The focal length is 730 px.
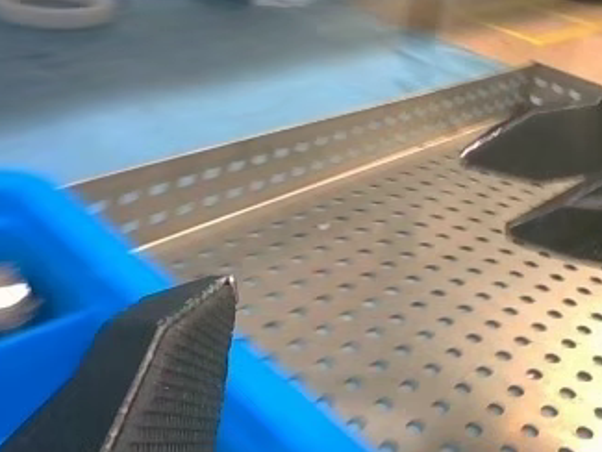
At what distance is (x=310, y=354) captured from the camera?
0.284 metres

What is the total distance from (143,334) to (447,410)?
0.202 m

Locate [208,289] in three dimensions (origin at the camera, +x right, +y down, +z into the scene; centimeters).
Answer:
(-1.2, 0.9, 9.9)

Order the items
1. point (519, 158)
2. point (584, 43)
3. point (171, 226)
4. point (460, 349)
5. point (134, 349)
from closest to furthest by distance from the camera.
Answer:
point (134, 349), point (519, 158), point (460, 349), point (171, 226), point (584, 43)

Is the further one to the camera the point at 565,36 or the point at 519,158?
the point at 565,36

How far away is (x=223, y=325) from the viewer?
0.103 metres

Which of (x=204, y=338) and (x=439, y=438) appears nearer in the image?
(x=204, y=338)

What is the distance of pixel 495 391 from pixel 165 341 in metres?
0.216

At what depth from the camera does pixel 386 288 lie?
326mm

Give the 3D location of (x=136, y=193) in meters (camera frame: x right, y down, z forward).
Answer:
(-0.070, -0.014, 0.324)

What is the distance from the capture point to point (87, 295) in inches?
8.60

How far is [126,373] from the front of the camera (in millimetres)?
76

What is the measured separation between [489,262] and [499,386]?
94mm

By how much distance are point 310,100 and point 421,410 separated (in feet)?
0.961

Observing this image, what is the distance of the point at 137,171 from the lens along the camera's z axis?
0.321 m

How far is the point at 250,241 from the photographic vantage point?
0.350m

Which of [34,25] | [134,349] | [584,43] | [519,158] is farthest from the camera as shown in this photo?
[584,43]

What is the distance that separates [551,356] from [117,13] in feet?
1.629

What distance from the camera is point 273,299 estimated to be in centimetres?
31.4

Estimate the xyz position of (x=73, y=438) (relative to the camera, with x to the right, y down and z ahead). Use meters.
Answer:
(-0.021, 0.020, 0.069)

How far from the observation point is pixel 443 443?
24.7 cm

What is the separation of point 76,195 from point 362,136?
7.01 inches

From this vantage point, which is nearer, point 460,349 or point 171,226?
point 460,349
